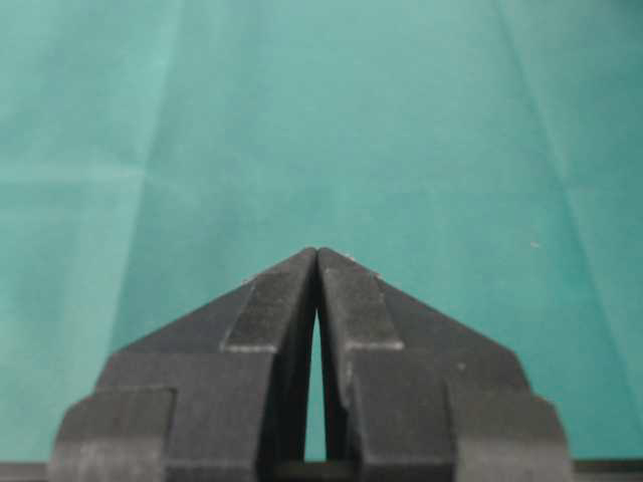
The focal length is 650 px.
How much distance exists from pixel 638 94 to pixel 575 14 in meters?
0.099

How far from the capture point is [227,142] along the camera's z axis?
405 mm

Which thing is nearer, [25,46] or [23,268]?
[23,268]

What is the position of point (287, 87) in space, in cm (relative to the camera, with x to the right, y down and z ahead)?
(-2.0, -11.0, 44.4)

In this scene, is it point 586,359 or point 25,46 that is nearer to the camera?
point 586,359

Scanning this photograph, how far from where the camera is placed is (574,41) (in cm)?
48.0

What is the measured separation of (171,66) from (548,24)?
0.927 feet

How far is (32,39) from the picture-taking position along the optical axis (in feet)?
1.544

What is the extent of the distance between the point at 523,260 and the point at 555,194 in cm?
5.5

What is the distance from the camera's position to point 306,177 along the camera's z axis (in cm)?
38.5

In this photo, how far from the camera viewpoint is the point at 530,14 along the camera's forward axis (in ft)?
1.644

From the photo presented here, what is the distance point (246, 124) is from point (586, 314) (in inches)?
9.11

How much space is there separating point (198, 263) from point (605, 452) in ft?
0.696

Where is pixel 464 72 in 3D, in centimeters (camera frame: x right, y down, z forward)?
(10.3, -12.4, 45.7)

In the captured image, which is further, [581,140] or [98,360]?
[581,140]

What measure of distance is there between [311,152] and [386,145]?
47mm

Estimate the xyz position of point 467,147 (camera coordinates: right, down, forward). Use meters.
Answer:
(0.093, -0.063, 0.403)

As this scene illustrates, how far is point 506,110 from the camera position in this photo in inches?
16.92

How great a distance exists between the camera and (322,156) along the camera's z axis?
39.7 cm

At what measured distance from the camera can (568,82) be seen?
44.9 cm

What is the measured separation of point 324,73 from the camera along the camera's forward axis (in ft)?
1.489
